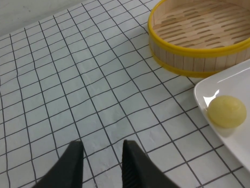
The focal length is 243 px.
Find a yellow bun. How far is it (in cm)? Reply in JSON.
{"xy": [226, 111], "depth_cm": 37.9}
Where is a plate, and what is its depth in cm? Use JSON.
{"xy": [247, 145], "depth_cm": 37.6}
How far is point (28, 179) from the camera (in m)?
0.442
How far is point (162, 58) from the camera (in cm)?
50.5
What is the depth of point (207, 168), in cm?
37.4
